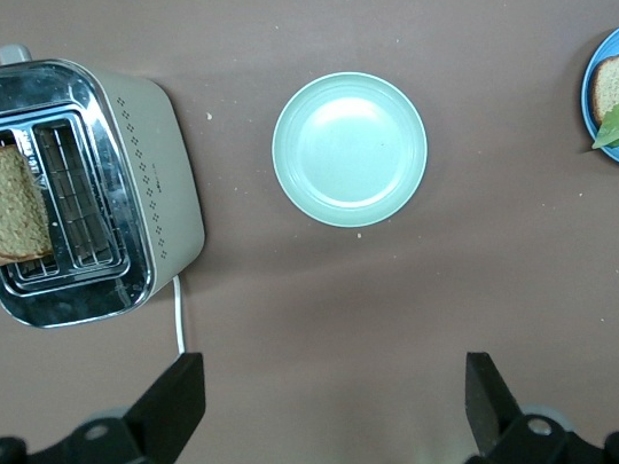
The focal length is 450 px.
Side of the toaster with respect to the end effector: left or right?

left

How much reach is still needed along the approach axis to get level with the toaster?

11.6 inches

